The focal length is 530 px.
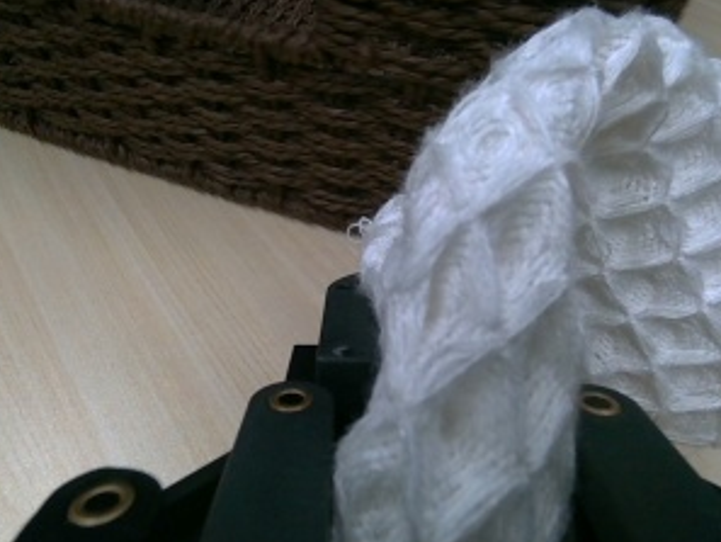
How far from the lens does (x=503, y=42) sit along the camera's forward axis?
14.8 cm

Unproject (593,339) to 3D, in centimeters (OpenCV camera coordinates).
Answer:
(4.3, 1.3, 9.8)

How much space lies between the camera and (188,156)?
0.200m

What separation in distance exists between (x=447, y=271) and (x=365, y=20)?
0.370 feet

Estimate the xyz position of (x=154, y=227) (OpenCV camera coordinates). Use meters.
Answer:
(-0.080, -0.017, 0.204)

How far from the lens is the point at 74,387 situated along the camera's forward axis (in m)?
0.161

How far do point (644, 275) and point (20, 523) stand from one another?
0.160 meters

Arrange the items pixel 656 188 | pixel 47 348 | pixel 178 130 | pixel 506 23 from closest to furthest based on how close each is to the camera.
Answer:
pixel 656 188 < pixel 506 23 < pixel 47 348 < pixel 178 130

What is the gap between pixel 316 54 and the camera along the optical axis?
0.522 feet

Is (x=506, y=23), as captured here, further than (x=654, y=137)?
Yes

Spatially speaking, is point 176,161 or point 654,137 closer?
point 654,137

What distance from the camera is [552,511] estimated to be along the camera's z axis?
6.2 cm

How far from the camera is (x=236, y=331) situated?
176 mm

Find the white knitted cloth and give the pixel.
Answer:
(578,229)

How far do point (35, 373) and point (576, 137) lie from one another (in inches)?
6.67

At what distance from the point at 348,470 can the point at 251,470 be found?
0.46 inches

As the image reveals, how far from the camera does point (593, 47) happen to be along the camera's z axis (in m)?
0.070

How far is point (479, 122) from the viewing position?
6.6cm
